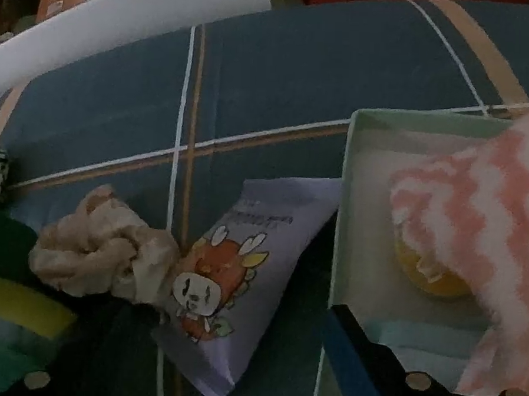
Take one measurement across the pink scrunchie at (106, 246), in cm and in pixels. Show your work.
Actual span ≈ 4.6 cm
Opposite edges: (88, 295), (131, 209)
Span in the image = √((131 - 88)² + (295 - 209)²) = 96 px
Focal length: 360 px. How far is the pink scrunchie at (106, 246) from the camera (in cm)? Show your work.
Distance from the camera = focal length × actual span / span in the image = 360 × 4.6 / 96 = 17.2 cm
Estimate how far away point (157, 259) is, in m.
0.166
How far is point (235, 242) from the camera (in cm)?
14.8
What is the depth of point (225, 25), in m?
0.282
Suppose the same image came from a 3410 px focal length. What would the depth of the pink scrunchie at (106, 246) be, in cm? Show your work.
Distance from the camera = focal length × actual span / span in the image = 3410 × 4.6 / 96 = 163.4 cm
